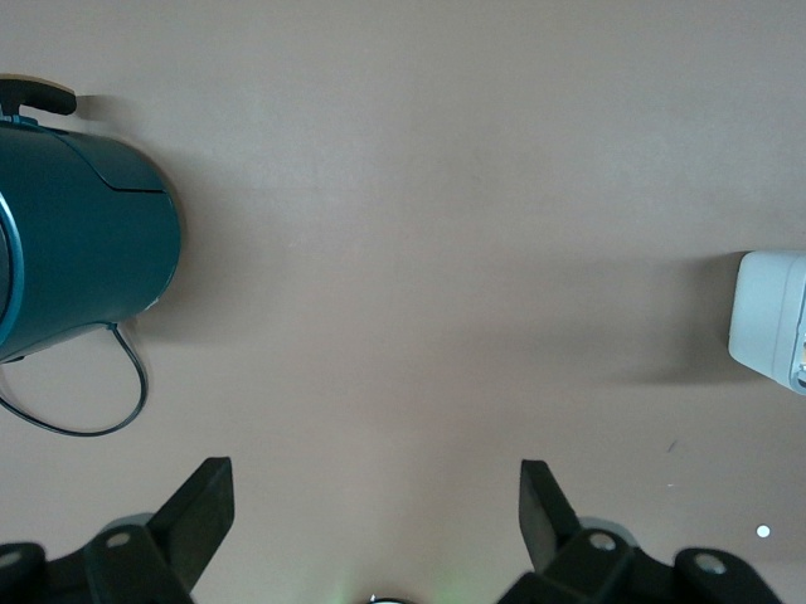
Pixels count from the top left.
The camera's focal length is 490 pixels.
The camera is 61.2 cm above the floor.
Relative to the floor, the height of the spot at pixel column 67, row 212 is 19.4 cm.
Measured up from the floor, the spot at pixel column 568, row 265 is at 0.0 cm.
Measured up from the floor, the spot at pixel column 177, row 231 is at 1.7 cm.
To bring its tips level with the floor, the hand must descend 46.3 cm.
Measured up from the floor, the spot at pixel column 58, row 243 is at 21.5 cm.
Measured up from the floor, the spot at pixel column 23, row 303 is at 25.0 cm.
